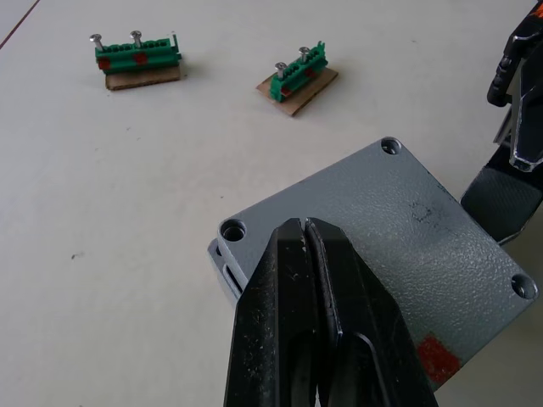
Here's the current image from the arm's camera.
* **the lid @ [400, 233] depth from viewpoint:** 11.1 centimeters
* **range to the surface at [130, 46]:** 19.8 centimeters
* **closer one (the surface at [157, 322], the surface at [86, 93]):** the surface at [157, 322]
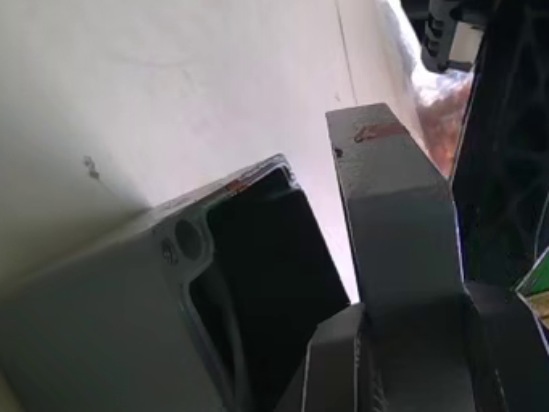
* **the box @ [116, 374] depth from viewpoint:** 10.3 centimeters
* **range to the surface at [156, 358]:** 10.1 centimeters
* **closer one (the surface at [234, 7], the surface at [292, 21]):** the surface at [234, 7]
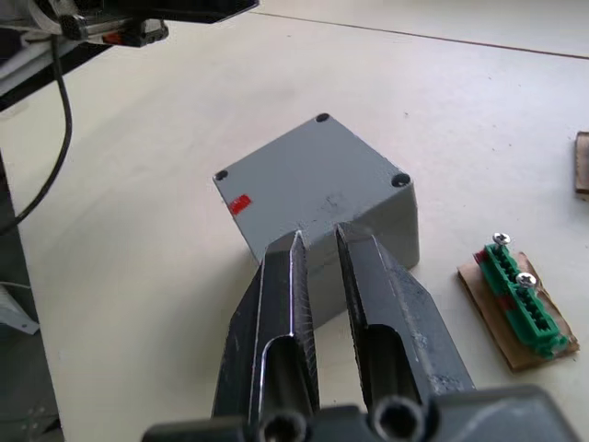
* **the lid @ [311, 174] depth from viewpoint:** 16.1 centimeters
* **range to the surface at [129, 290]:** 23.4 centimeters
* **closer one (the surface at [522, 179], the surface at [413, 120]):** the surface at [522, 179]
